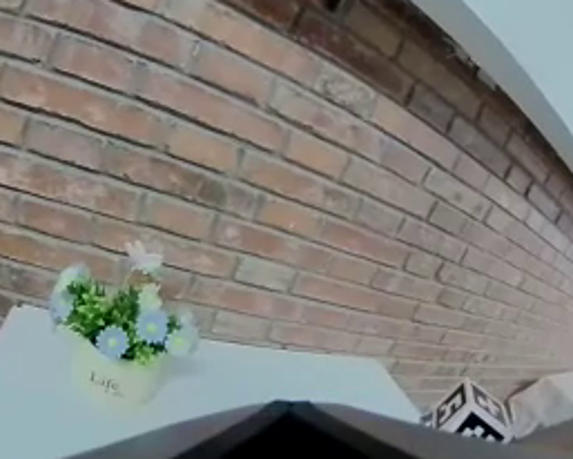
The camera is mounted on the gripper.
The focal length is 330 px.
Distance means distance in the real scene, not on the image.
The estimated distance from the spot at (295, 36) to the spot at (139, 59) is 232 millimeters.
The depth of the spot at (52, 92) is 390 millimeters.
The spot at (368, 114) is at a depth of 567 millimeters.
The camera sees the spot at (139, 59) at a depth of 417 millimeters.
